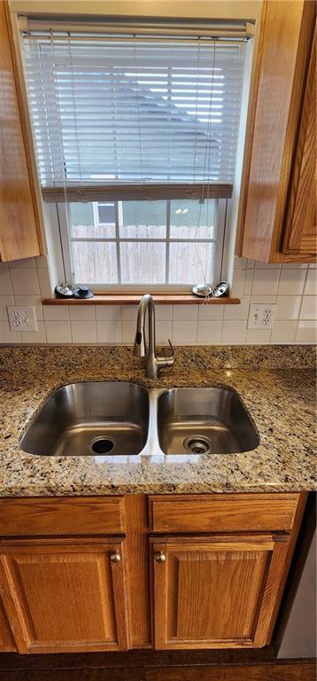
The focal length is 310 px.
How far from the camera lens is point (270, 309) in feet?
4.10

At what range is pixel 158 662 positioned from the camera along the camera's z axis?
44.8 inches

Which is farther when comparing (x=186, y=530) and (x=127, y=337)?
(x=127, y=337)

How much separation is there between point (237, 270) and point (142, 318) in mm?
444

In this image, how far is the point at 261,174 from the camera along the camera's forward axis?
95 cm

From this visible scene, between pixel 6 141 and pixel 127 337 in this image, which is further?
pixel 127 337

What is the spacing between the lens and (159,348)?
129cm

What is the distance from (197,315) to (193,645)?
1.14m

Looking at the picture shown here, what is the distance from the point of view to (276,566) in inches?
35.3

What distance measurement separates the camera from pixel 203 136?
1098 mm

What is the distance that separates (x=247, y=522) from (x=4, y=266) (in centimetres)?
117

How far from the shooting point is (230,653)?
1.16 metres

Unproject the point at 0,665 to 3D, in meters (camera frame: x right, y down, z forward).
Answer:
(-0.57, 1.18, 1.13)

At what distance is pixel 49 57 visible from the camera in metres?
1.01

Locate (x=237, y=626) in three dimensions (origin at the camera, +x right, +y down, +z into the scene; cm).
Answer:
(26, 92, 100)

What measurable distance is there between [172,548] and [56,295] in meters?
0.96

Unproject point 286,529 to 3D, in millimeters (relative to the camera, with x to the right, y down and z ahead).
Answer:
(352, 520, 854)

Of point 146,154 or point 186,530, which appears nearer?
point 186,530

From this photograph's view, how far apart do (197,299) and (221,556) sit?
33.4 inches

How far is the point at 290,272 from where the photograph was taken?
3.93 ft

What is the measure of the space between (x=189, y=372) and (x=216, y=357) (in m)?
0.13
